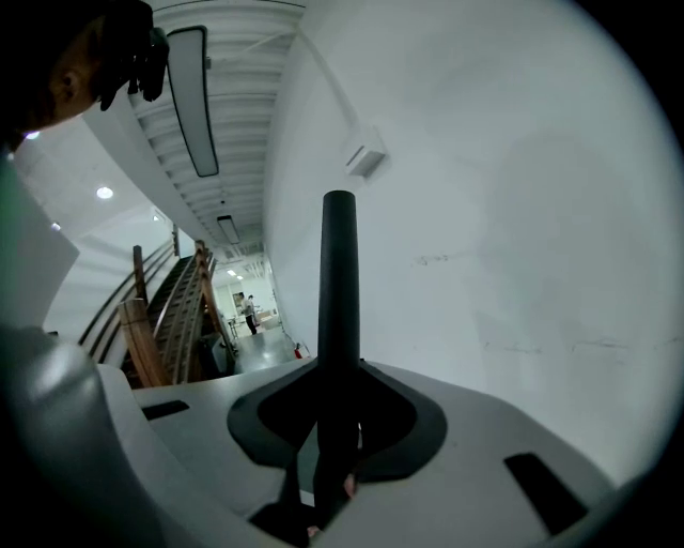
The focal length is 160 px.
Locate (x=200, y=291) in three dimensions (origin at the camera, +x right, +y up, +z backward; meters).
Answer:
(-2.340, -0.245, -2.141)

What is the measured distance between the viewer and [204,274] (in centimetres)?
233.8

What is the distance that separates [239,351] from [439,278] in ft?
12.887

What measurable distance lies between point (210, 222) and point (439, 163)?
3.352 metres

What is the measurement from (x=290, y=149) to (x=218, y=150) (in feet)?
3.777

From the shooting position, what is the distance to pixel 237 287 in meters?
5.108

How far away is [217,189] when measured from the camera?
1.646 metres

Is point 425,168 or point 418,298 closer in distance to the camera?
point 425,168

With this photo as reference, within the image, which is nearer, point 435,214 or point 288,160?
point 435,214

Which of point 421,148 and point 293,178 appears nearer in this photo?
point 421,148

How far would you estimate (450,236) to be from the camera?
0.711ft

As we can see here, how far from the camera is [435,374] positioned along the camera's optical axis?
286mm

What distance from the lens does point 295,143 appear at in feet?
2.111

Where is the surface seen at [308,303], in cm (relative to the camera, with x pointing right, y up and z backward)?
(-22.5, -17.6, -104.1)

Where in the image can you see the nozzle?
(340,288)

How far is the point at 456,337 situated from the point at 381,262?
0.220 meters

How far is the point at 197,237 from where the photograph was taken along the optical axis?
2209mm

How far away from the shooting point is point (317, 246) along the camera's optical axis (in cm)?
67.2
